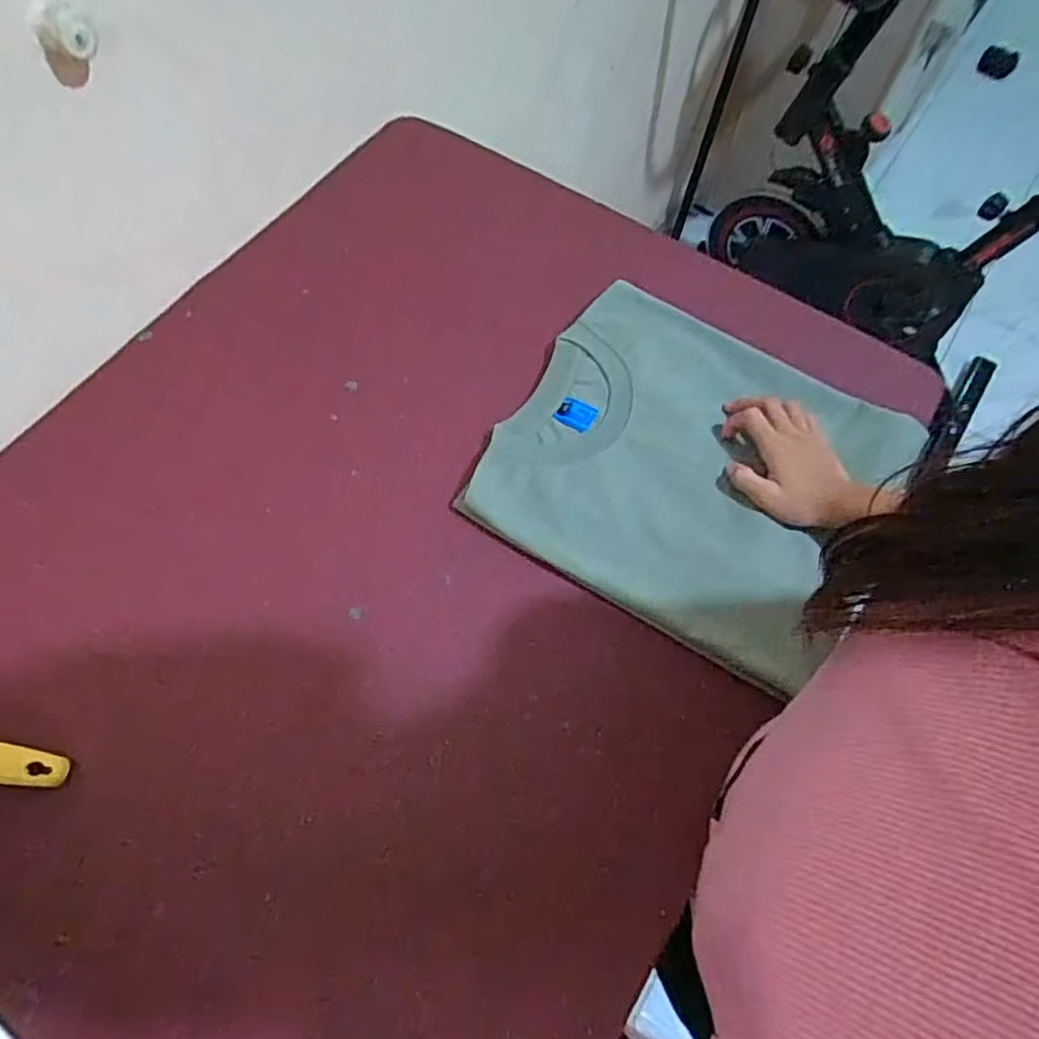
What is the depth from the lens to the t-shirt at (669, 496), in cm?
56.4
